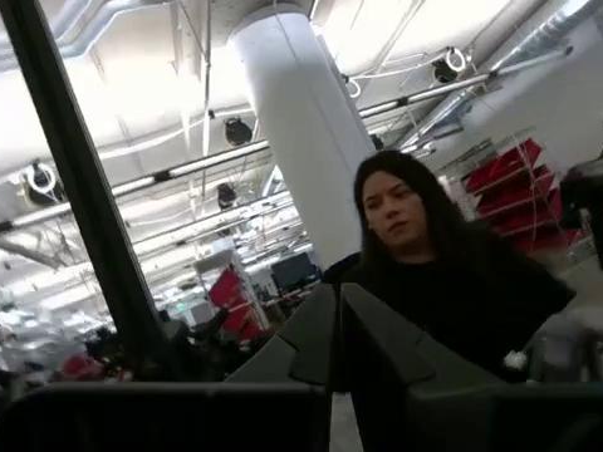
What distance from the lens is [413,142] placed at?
5.477 m

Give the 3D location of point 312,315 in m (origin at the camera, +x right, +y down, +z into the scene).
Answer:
(0.002, 0.018, 0.083)

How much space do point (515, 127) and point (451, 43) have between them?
4.336 feet

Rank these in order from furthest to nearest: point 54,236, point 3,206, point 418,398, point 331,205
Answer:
1. point 54,236
2. point 3,206
3. point 331,205
4. point 418,398

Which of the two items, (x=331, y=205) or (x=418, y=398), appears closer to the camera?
(x=418, y=398)

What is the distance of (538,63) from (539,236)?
6.465 feet

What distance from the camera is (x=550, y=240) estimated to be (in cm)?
445.9

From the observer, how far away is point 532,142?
4.510 metres

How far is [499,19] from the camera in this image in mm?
4310

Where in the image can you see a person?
(432,276)

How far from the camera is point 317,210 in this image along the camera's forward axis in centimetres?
268.2

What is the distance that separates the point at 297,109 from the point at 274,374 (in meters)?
2.750

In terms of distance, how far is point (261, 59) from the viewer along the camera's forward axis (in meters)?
2.784

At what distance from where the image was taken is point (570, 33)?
14.334 feet

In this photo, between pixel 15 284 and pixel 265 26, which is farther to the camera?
pixel 15 284

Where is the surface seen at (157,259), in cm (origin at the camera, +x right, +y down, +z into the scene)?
(-168.3, 39.1, 476.7)

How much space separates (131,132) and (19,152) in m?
0.845

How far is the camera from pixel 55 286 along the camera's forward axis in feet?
14.322
